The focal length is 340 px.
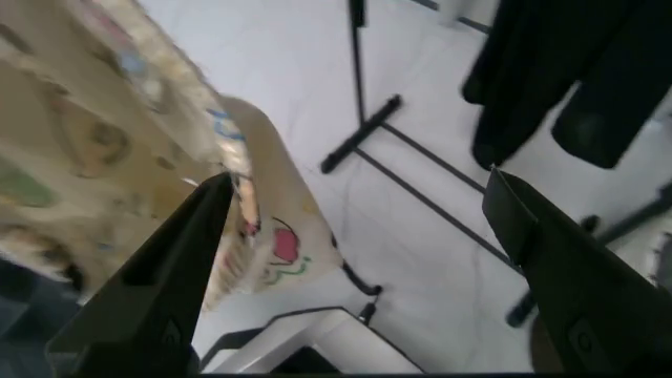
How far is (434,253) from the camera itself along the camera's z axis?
101.6 cm

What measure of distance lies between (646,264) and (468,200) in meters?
0.576

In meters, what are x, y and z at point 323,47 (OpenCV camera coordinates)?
(-0.044, -0.604, 1.468)

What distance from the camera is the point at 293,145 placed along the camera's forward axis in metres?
1.258

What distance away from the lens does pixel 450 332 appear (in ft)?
3.010

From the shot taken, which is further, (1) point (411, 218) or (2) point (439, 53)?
(2) point (439, 53)

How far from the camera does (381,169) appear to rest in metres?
1.164

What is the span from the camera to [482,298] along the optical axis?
37.10 inches

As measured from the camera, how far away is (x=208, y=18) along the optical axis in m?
1.665

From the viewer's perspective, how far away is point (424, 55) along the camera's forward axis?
137.5 centimetres

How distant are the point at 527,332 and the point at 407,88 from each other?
0.903 metres

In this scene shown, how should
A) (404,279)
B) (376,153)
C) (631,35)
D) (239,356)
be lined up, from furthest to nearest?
(376,153), (404,279), (239,356), (631,35)

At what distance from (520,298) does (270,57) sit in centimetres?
130.7

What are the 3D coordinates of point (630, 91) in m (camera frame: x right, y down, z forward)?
(0.296, -0.095, 0.335)

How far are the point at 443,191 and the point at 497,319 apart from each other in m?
0.403

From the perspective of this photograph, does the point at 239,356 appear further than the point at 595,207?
No

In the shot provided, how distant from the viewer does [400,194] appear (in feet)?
3.658

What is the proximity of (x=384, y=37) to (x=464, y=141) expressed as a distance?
23.73 inches

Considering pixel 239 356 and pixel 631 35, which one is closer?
pixel 631 35

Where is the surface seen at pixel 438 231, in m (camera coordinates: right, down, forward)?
(0.320, 0.135, 1.042)

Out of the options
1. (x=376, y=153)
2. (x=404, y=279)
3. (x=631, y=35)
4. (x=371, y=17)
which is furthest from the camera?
(x=371, y=17)

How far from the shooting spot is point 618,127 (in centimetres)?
35.9

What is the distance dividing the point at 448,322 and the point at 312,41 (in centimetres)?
123.3
